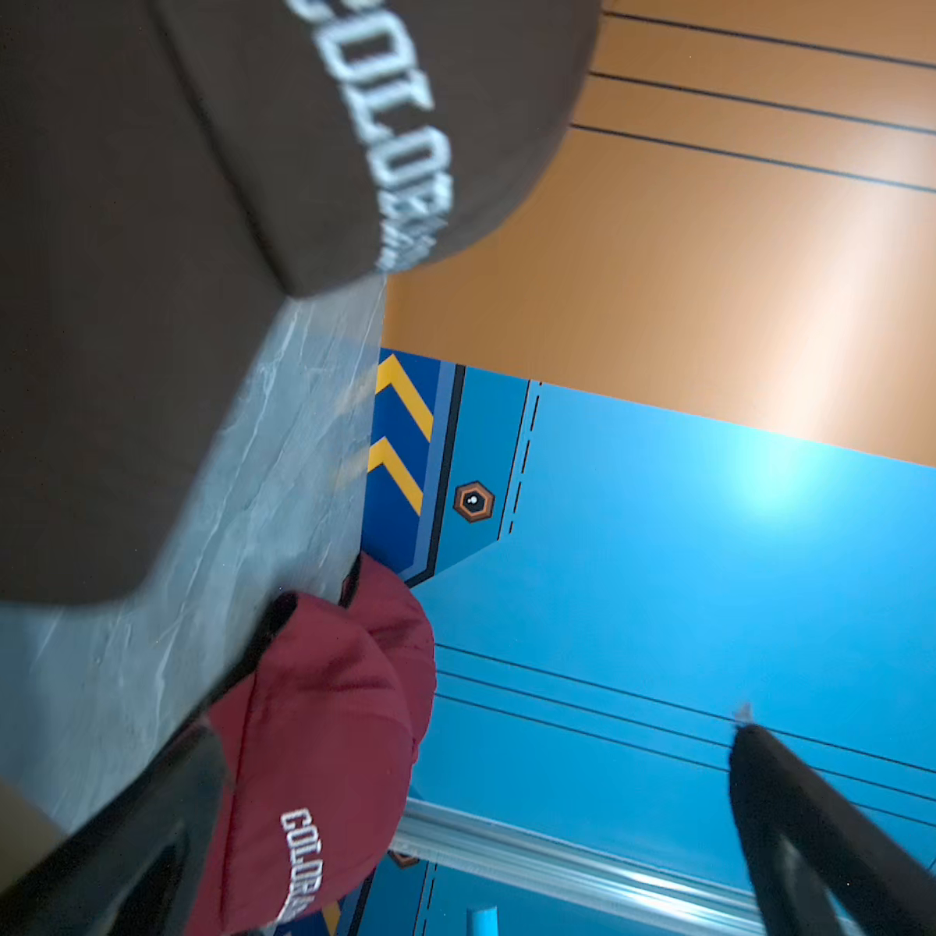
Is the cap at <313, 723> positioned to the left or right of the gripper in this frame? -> left
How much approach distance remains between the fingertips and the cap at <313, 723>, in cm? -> 14.1 centimeters
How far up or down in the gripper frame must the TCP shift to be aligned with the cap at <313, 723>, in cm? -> 17.2 centimeters down
